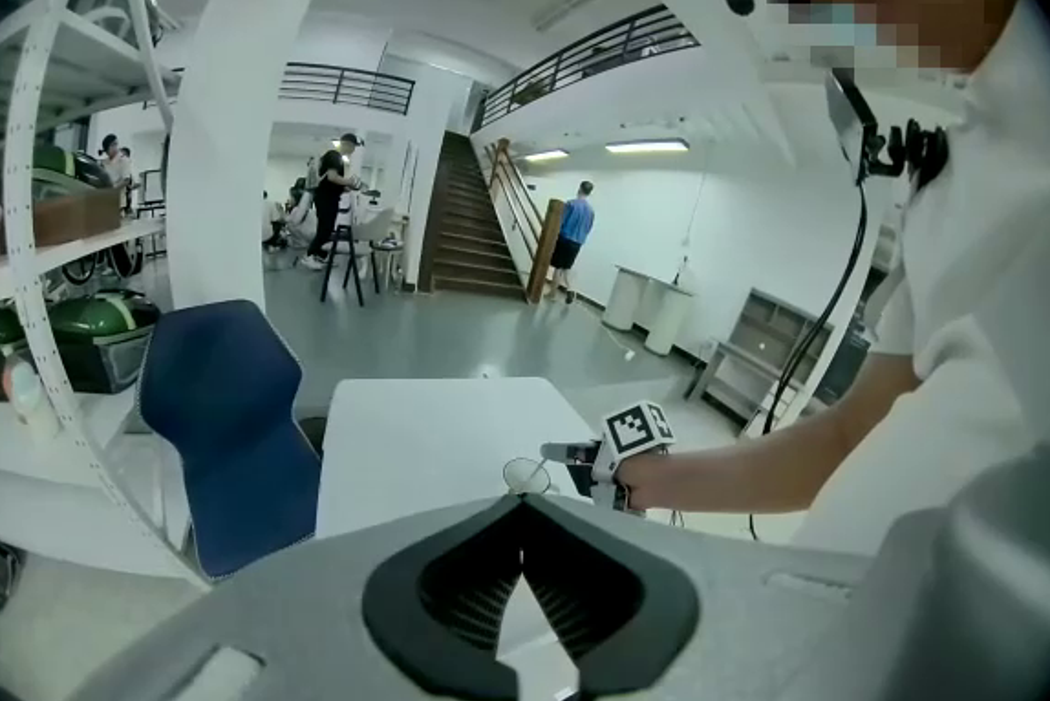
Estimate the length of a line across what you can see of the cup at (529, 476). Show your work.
Real span ~ 7.5 cm
Edge pixels: (503, 476), (549, 476)
Apparent span = 549 - 503 = 46 px
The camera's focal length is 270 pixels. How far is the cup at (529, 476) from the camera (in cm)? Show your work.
Depth = focal length * real span / apparent span = 270 * 7.5 / 46 = 44.0 cm
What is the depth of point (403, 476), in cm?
45.6
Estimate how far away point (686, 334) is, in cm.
300.7
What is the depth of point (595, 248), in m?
4.109
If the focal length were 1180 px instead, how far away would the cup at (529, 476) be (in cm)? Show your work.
Depth = focal length * real span / apparent span = 1180 * 7.5 / 46 = 192.4 cm
